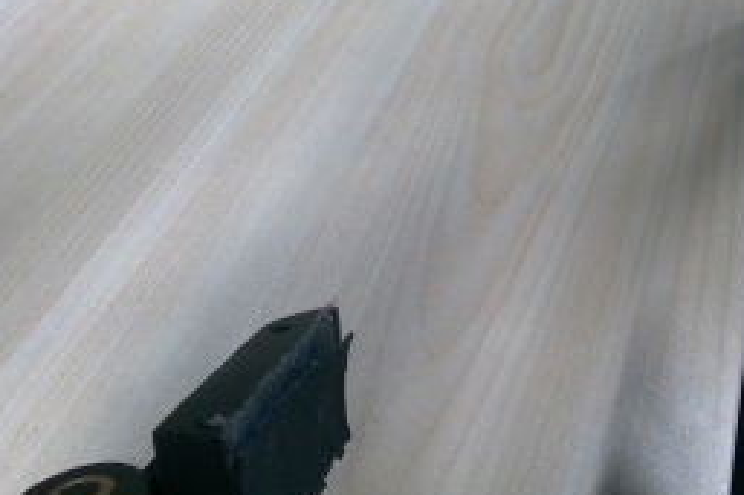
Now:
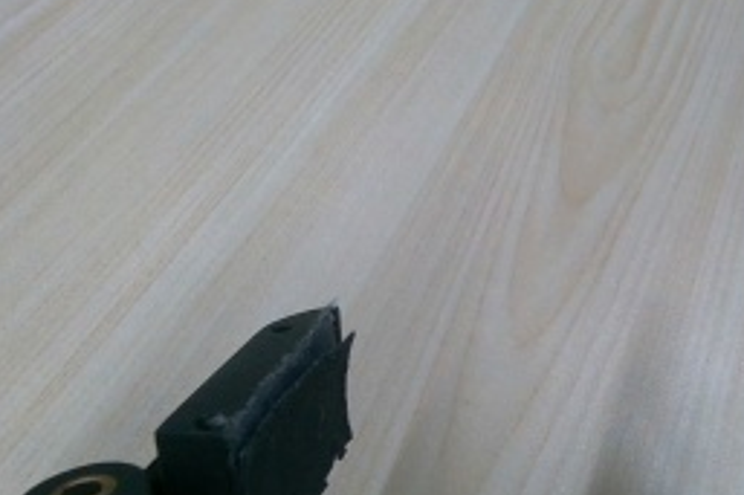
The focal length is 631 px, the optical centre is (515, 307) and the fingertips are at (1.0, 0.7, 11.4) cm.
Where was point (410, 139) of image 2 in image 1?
[316, 149]
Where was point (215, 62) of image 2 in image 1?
[110, 79]
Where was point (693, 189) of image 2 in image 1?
[612, 184]
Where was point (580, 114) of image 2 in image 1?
[494, 113]
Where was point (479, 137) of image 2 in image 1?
[389, 143]
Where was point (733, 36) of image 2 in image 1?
[654, 24]
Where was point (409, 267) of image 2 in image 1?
[315, 284]
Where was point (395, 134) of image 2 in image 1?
[301, 145]
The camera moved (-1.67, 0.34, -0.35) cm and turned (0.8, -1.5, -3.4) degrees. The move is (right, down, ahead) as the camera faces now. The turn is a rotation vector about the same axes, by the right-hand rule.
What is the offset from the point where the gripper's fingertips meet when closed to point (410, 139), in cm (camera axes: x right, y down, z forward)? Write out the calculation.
Match in image 1: (316, 149)
Lens distortion: small
With the camera's turn undone = (316, 149) rotated by (-0.8, 1.5, 3.4) degrees = (344, 149)
Disparity in x = 344 - 410 = -66 px
Pixels from centre = 344 - 515 = -171 px
Depth = (focal length * move right - pixels from centre * move ahead) / disparity = (631 * (-1.67) - (-171) * (-0.35)) / (-66) = (-1053.77 - 59.85) / (-66) = -1113.62 / (-66) = 16.9 cm
Right of the camera = (x - centre x) * depth / focal length = (410 - 515) * 16.9 / 631 = -2.8 cm
Down from the camera = (y - centre y) * depth / focal length = (139 - 307) * 16.9 / 631 = -4.5 cm
From the fingertips = (right, down, depth) - fingertips = (-2.8, -4.5, 16.9) - (1.0, 0.7, 11.4) = (-3.8, -5.2, 5.5) cm
Between the fingers? no
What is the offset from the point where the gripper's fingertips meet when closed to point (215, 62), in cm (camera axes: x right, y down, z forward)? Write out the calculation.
Match in image 1: (110, 79)
Lens distortion: small
With the camera's turn undone = (110, 79) rotated by (-0.8, 1.5, 3.4) degrees = (148, 70)
Disparity in x = 148 - 215 = -67 px
Pixels from centre = 148 - 515 = -367 px
Depth = (focal length * move right - pixels from centre * move ahead) / disparity = (631 * (-1.67) - (-367) * (-0.35)) / (-67) = (-1053.77 - 128.45) / (-67) = -1182.22 / (-67) = 17.6 cm
Right of the camera = (x - centre x) * depth / focal length = (215 - 515) * 17.6 / 631 = -8.4 cm
Down from the camera = (y - centre y) * depth / focal length = (62 - 307) * 17.6 / 631 = -6.8 cm
From the fingertips = (right, down, depth) - fingertips = (-8.4, -6.8, 17.6) - (1.0, 0.7, 11.4) = (-9.4, -7.5, 6.2) cm
Between the fingers? no
